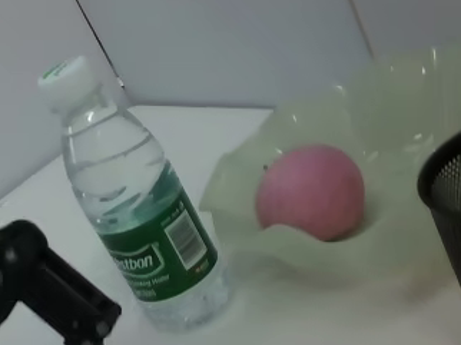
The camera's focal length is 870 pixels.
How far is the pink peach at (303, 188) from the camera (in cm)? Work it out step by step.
Real size ≈ 6.2 cm
Edge pixels: (261, 179), (363, 201)
Size in pixels = √((363 - 261)² + (201 - 179)²) = 104 px
Depth = focal length · real size / size in pixels = 870 · 6.2 / 104 = 51.9 cm
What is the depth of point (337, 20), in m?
0.640
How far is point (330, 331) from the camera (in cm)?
47.9
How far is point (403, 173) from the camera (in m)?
0.564
